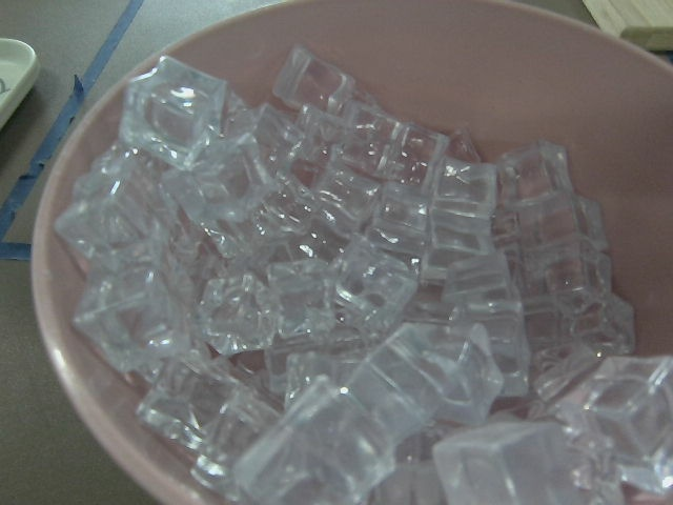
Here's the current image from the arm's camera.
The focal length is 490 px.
Operator: i need the depth for point (109, 158)
Use millimetres. A rough figure will do. Format: JSON
Robot: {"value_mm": 146}
Operator: Give the depth of point (367, 23) relative to the camera. Use millimetres. A rough figure will do. Format: JSON
Robot: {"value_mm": 210}
Operator: Can you measure point (160, 176) to point (535, 37) in millimetres? A rough figure will do. Format: JSON
Robot: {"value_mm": 164}
Operator: How far is it from point (367, 23) over to point (376, 107) in millimetres? A rough figure will do. Format: JSON
Robot: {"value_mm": 35}
Operator: Give me the range from the camera to point (19, 406). Use millimetres. A rough figure will do. Format: JSON
Robot: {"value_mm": 194}
